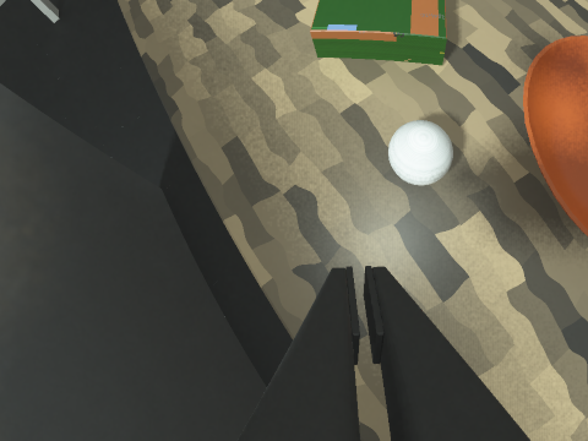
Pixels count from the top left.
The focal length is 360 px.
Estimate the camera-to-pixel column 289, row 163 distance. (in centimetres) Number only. 24.4
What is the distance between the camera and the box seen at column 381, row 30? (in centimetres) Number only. 21.9
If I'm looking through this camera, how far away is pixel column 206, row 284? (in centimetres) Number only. 101.3
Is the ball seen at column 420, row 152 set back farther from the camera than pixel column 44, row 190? Nope.
